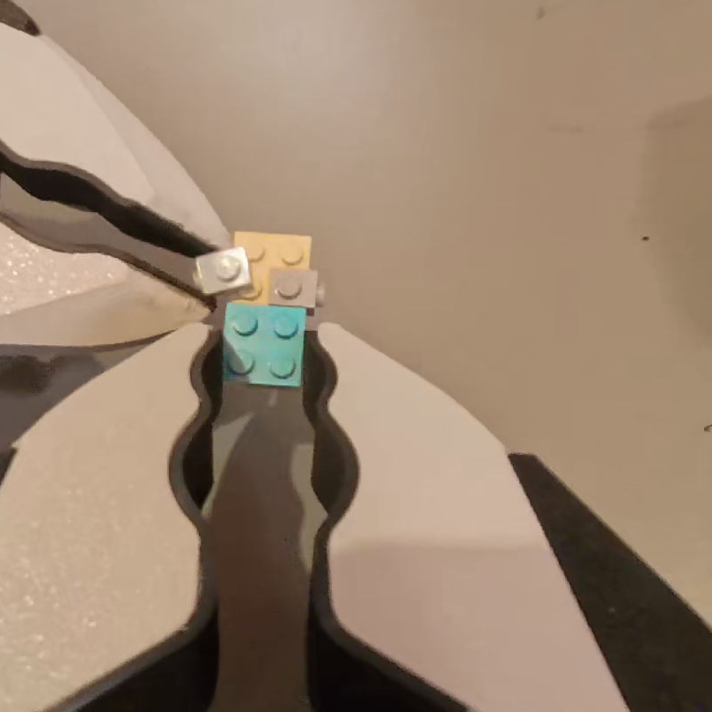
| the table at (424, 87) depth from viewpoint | 9 in |
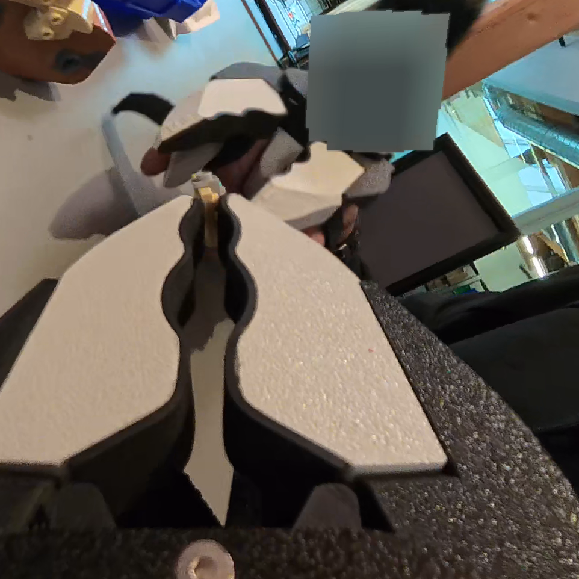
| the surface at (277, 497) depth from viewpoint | 3 in |
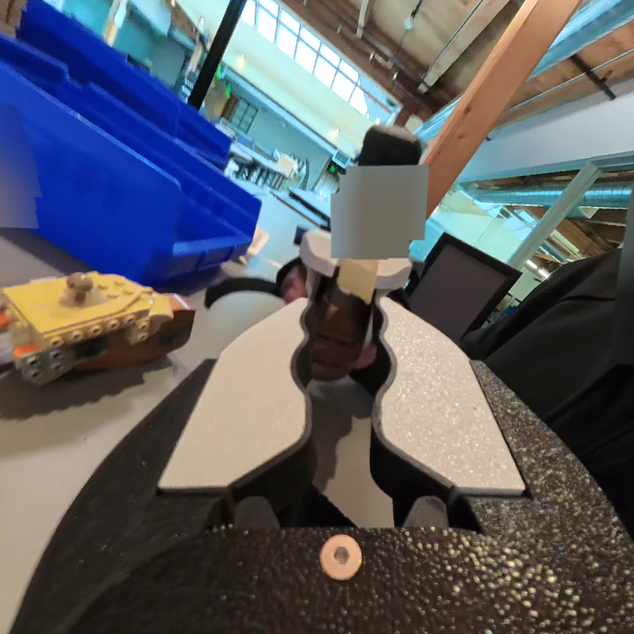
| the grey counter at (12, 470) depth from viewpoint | 6 in |
